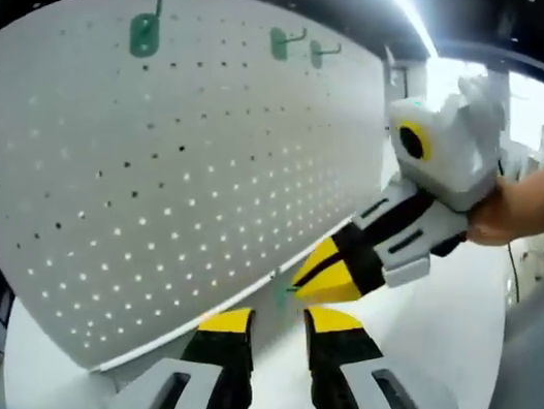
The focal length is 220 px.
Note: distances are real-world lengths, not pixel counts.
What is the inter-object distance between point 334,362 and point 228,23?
0.270 meters

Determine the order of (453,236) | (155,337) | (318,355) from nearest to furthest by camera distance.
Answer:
(318,355), (453,236), (155,337)

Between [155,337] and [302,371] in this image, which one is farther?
[155,337]

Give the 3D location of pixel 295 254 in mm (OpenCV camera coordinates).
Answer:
(38, 80, 342)

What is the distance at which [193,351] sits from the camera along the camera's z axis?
0.220ft

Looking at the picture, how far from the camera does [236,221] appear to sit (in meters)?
0.244

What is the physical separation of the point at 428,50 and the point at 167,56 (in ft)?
16.910

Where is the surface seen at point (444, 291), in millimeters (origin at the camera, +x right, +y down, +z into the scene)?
(252, 128, 228)

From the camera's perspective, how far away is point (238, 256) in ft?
0.853

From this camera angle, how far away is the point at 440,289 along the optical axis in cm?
23.5

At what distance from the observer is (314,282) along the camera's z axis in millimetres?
143

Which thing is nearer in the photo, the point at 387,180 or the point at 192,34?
the point at 192,34

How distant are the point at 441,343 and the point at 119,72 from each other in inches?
16.48

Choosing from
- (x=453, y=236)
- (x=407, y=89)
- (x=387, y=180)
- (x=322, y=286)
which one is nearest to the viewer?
(x=453, y=236)

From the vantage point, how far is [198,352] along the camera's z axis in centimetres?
6.6

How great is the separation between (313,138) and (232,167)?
5.41 inches

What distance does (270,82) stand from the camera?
224 mm

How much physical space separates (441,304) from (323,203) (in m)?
0.251

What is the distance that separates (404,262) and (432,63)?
541.8 centimetres

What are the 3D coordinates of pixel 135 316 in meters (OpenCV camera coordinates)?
(-0.145, 0.118, 0.177)

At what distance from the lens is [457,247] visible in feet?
1.008

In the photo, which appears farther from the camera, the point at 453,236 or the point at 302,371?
the point at 302,371

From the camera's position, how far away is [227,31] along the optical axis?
0.167 m
